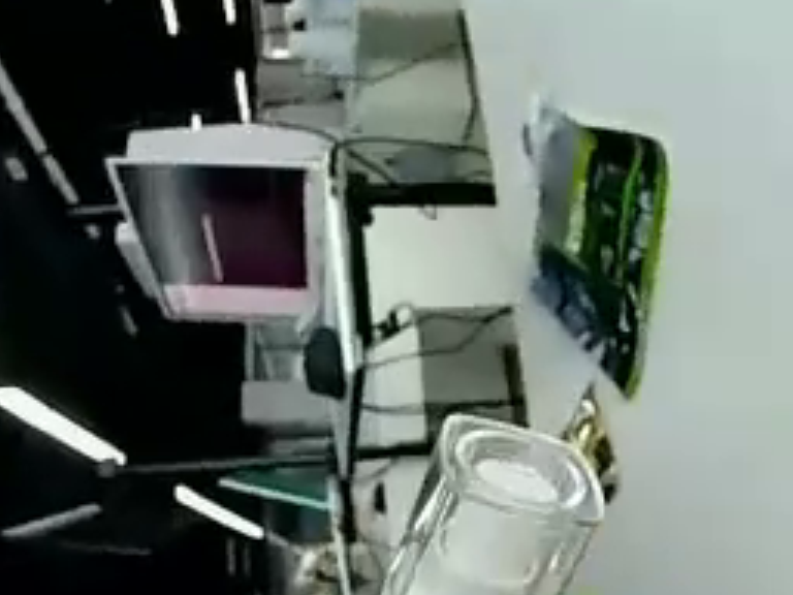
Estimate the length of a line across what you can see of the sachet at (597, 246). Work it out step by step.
True span: about 11.5 cm
Endpoints: (597, 128), (597, 364)
Span in the image = 364 - 128 = 236 px
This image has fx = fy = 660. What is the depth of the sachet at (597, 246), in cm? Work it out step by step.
Depth = focal length * true span / span in the image = 660 * 11.5 / 236 = 32.2 cm
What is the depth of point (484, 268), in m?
1.995
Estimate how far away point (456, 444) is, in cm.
10.1
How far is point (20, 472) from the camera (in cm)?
295.9
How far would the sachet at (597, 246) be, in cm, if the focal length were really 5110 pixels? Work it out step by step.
Depth = focal length * true span / span in the image = 5110 * 11.5 / 236 = 249.0 cm
